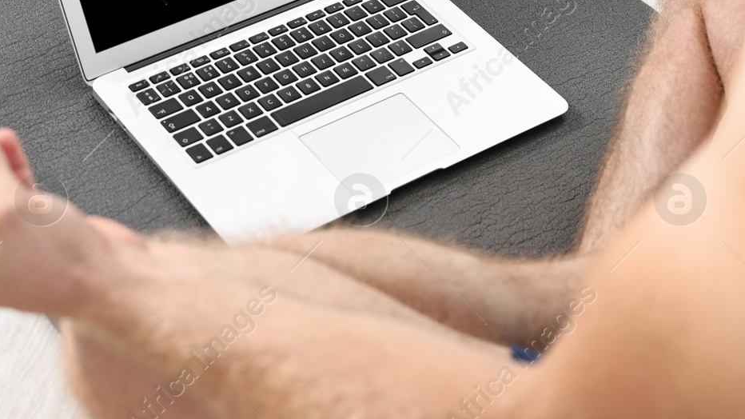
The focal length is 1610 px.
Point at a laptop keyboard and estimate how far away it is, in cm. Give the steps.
Pixel: (296, 70)
Edge pixels: (158, 119), (437, 19)
Apparent size = sqrt((437 - 158)**2 + (119 - 19)**2) = 296 px
True size ~ 23.6 cm
Depth = focal length * true size / apparent size = 1610 * 23.6 / 296 = 128.4 cm
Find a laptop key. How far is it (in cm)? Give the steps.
Pixel: (322, 100)
Edge pixels: (275, 119), (369, 82)
Apparent size = sqrt((369 - 275)**2 + (119 - 82)**2) = 101 px
True size ~ 7.9 cm
Depth = focal length * true size / apparent size = 1610 * 7.9 / 101 = 125.9 cm
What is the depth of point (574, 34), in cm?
140.4
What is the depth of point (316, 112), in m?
1.249
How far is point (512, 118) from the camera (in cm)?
128.0
